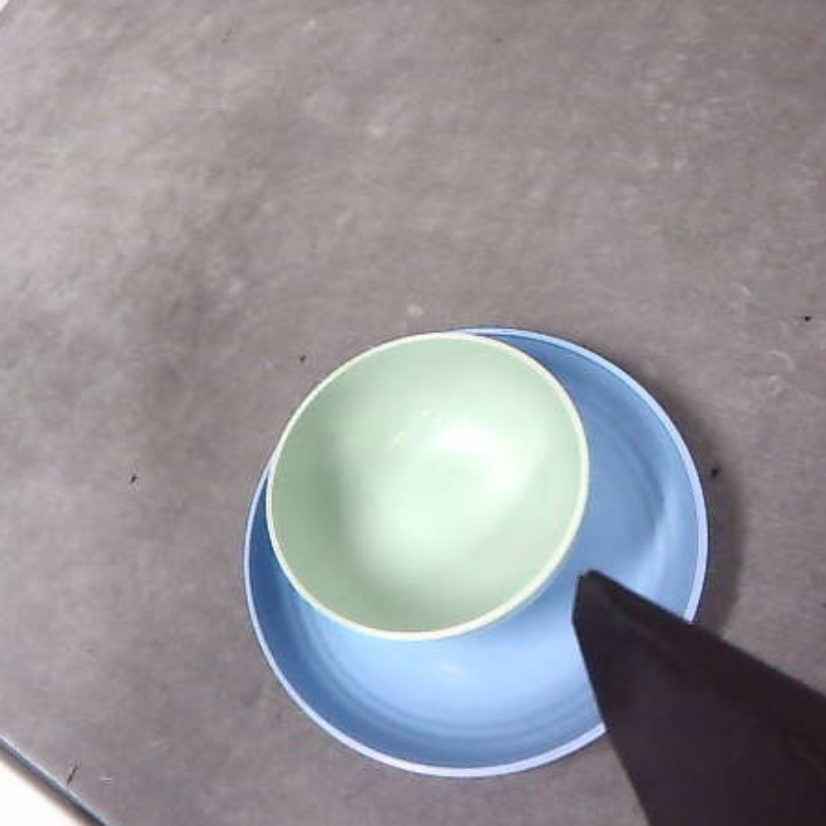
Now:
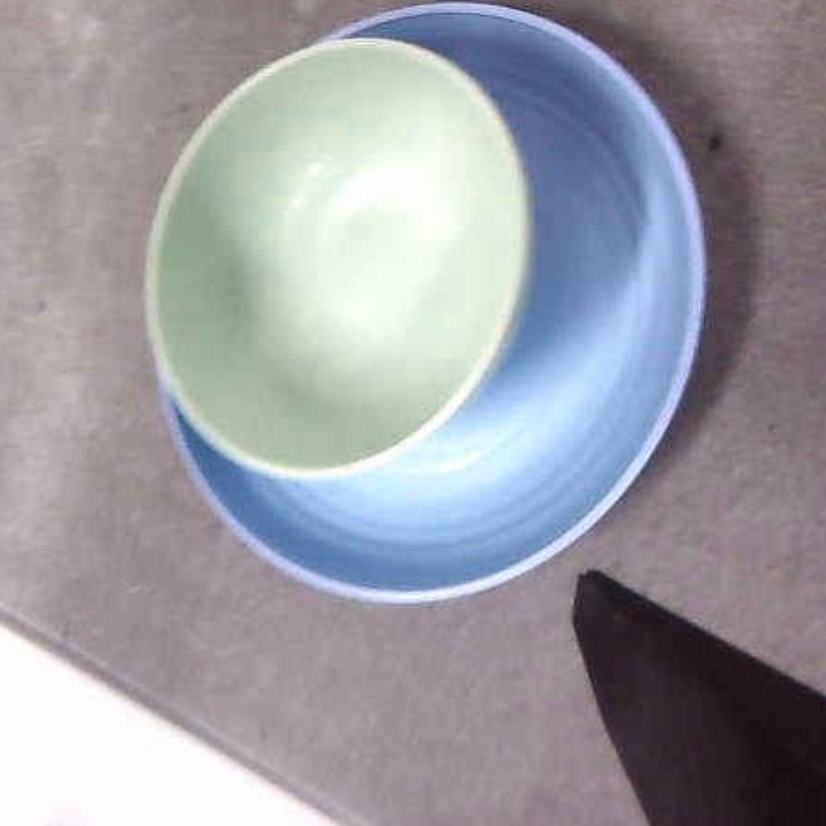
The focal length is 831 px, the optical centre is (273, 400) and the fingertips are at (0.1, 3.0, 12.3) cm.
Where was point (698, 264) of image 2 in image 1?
[702, 551]
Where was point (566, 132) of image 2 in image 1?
[606, 440]
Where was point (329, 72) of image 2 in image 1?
[446, 354]
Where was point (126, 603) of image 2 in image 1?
[144, 755]
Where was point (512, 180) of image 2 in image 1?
[577, 457]
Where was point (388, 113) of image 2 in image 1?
[481, 393]
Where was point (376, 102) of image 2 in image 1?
[474, 383]
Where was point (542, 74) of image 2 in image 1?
[593, 396]
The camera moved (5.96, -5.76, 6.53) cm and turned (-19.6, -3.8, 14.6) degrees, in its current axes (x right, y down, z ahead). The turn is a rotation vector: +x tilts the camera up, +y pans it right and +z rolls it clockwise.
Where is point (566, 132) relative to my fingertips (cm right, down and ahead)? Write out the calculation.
Same point in image 1: (606, 440)
Lens distortion: small
With the camera's turn undone = (606, 440) rotated by (19.6, 3.8, -14.6) degrees = (656, 44)
Disparity in x = 656 − 566 = 90 px
Pixels from centre = 656 − 273 = 383 px
Depth = (focal length × move right − pixels from centre × move ahead) ÷ disparity = (831 × 5.96 − 383 × 6.53) ÷ 90 = (4952.76 − 2500.99) ÷ 90 = 2451.77 ÷ 90 = 27.2 cm
Right of the camera = (x − centre x) × depth ÷ focal length = (566 − 273) × 27.2 ÷ 831 = 9.6 cm
Down from the camera = (y − centre y) × depth ÷ focal length = (132 − 400) × 27.2 ÷ 831 = -8.8 cm
Offset = (right, down, depth) − fingertips = (9.6, -8.8, 27.2) − (0.1, 3.0, 12.3) = (9.5, -11.8, 14.9) cm
Between the fingers? no
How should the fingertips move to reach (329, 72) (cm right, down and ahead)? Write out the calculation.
Same point in image 1: (446, 354)
Lens distortion: small
With the camera's turn undone = (446, 354) rotated by (19.6, 3.8, -14.6) degrees = (465, -6)
Disparity in x = 465 − 329 = 136 px
Pixels from centre = 465 − 273 = 192 px
Depth = (focal length × move right − pixels from centre × move ahead) ÷ disparity = (831 × 5.96 − 192 × 6.53) ÷ 136 = (4952.76 − 1253.76) ÷ 136 = 3699 ÷ 136 = 27.2 cm
Right of the camera = (x − centre x) × depth ÷ focal length = (329 − 273) × 27.2 ÷ 831 = 1.8 cm
Down from the camera = (y − centre y) × depth ÷ focal length = (72 − 400) × 27.2 ÷ 831 = -10.7 cm
Offset = (right, down, depth) − fingertips = (1.8, -10.7, 27.2) − (0.1, 3.0, 12.3) = (1.7, -13.7, 14.9) cm
Between the fingers? no
